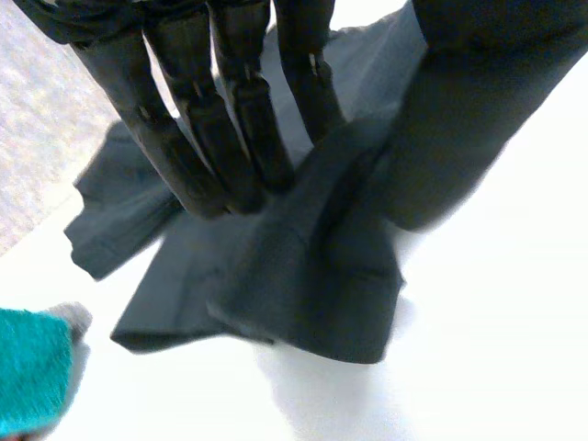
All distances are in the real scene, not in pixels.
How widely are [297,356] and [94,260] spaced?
243 millimetres

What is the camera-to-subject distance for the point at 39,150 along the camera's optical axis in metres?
0.549

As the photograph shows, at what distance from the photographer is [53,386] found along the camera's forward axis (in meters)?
0.212

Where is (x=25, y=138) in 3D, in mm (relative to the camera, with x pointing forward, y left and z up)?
(533, 402, 127)

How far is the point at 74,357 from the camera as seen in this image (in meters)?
0.251

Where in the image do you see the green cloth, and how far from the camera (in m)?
(32, 368), 0.207 m

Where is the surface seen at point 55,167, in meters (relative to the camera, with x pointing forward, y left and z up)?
(0.569, 0.381, 0.089)

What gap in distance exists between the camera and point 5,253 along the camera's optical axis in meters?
0.543

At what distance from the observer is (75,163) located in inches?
23.13

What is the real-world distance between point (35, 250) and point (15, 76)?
0.826ft

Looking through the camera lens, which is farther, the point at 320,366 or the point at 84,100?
the point at 84,100

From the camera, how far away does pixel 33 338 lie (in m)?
0.212

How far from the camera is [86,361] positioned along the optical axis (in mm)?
242

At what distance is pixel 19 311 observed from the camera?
0.213m

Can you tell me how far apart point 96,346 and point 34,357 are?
0.043m

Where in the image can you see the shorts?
(312,277)

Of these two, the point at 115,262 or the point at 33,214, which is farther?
the point at 33,214

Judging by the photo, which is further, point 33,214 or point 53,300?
point 33,214
